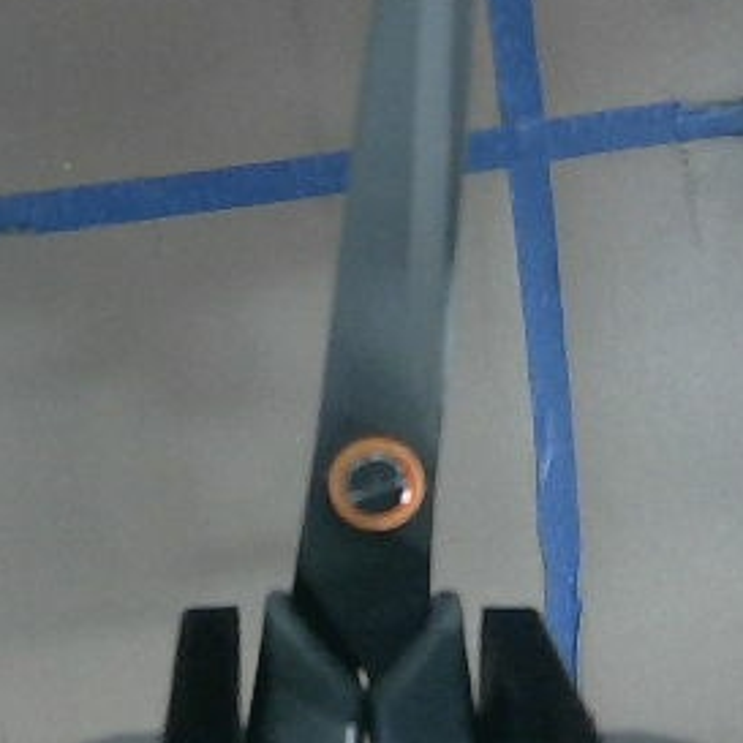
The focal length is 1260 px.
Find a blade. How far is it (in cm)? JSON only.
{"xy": [357, 575], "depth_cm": 14.2}
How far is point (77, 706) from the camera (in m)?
0.332
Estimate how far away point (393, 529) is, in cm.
14.1
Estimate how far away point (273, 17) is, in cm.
29.4
